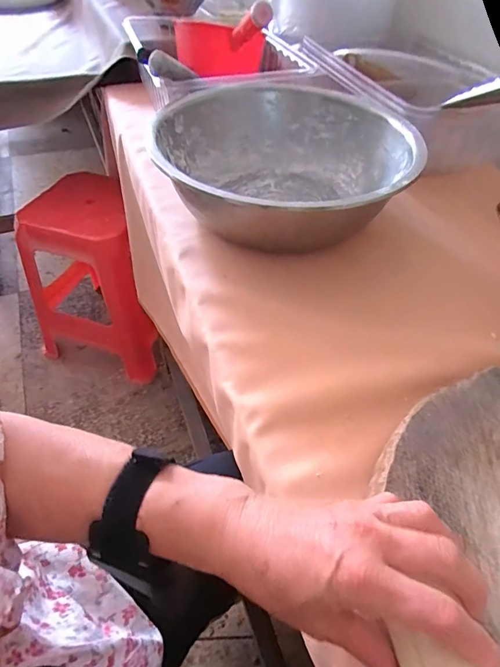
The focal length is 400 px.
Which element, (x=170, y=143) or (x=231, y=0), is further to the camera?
(x=231, y=0)

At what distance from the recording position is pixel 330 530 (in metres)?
0.213

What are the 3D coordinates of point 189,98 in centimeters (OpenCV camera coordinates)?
(-8.7, -33.6, 57.8)

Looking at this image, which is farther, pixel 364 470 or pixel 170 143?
pixel 170 143

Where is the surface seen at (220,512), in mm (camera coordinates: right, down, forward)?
(-17, 102, 229)

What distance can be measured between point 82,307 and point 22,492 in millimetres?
1300

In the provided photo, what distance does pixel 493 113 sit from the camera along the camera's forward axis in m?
0.598

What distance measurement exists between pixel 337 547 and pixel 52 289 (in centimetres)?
125.9

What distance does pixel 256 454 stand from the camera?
33.8 cm

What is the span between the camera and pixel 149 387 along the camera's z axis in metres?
1.217

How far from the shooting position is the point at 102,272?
1.008 m

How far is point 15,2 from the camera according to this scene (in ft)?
4.510

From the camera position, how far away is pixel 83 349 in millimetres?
1268

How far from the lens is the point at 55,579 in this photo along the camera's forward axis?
0.371 metres

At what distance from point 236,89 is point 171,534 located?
2.015ft

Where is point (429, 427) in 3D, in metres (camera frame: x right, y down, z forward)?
(0.140, 0.073, 0.314)

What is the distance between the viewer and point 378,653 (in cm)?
21.3

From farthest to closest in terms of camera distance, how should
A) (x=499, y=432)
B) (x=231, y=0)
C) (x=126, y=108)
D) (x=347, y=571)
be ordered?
(x=231, y=0), (x=126, y=108), (x=499, y=432), (x=347, y=571)

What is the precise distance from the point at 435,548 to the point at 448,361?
236 millimetres

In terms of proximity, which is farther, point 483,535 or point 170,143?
point 170,143

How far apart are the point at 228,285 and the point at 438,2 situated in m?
0.834

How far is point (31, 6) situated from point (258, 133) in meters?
1.259

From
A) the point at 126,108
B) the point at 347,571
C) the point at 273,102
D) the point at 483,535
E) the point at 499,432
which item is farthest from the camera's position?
the point at 126,108
